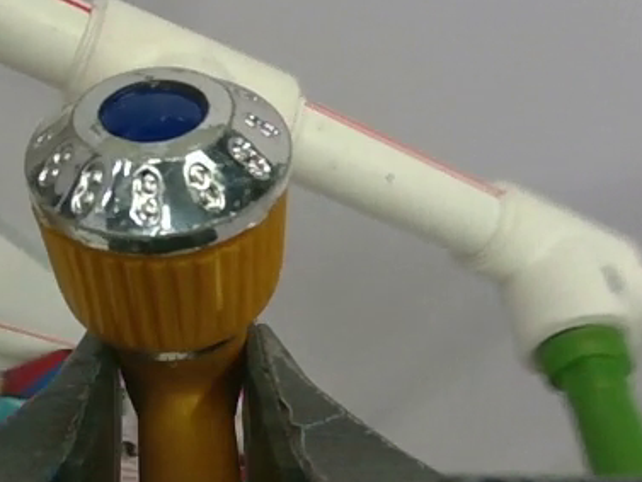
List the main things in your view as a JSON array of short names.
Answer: ["orange knob-like object with a shiny silver top", "white pipes", "green pipe", "dark gripper fingers"]
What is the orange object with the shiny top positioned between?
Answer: Your two gripper fingers
Is the camera closer to point (392, 147) than to the orange faucet located at (166, 235)? Reply YES or NO.
Answer: NO
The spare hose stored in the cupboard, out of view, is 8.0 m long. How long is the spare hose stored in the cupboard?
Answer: 8.0 m
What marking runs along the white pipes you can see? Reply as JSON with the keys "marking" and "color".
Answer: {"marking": "thin stripe", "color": "red"}
